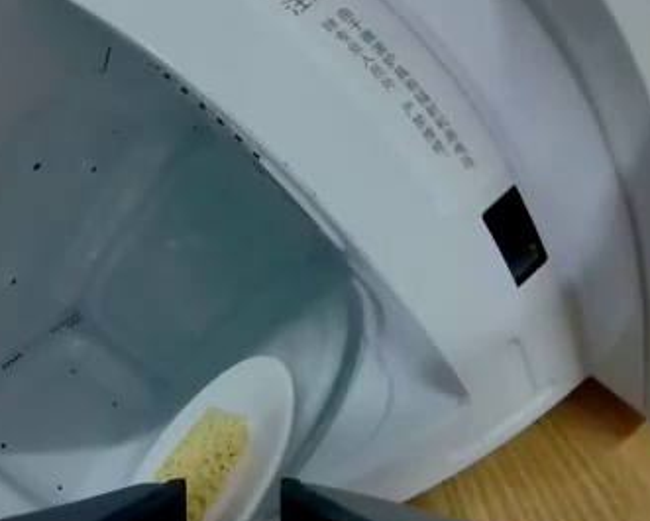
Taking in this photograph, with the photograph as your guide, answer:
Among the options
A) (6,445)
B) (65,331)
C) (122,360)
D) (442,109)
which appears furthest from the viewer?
(122,360)

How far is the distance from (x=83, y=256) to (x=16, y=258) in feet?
0.301

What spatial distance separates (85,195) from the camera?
0.193 meters

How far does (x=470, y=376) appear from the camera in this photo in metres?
0.080

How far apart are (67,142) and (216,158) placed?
15.8 cm

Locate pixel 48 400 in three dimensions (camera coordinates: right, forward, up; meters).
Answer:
(-0.268, 0.185, -0.127)

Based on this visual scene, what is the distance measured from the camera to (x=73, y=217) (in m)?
0.196

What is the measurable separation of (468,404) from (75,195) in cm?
27.0

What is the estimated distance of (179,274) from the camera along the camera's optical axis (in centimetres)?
30.5

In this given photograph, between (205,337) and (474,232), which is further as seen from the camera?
(205,337)

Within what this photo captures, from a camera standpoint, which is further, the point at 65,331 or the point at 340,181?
the point at 65,331

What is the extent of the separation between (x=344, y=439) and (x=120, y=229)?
29.5 centimetres

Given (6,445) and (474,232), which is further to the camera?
(6,445)

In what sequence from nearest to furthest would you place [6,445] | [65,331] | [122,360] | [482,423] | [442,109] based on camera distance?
[442,109]
[482,423]
[6,445]
[65,331]
[122,360]

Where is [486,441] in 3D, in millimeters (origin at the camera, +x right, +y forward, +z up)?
(58, 88, -56)

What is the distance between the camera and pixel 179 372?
0.318m

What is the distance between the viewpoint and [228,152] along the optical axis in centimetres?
28.6

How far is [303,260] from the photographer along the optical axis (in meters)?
0.321

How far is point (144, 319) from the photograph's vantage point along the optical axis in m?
0.306

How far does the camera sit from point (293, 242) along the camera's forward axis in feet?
1.039

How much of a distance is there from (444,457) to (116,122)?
0.248 metres

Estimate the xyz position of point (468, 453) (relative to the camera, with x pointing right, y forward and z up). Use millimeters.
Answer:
(54, 89, -62)
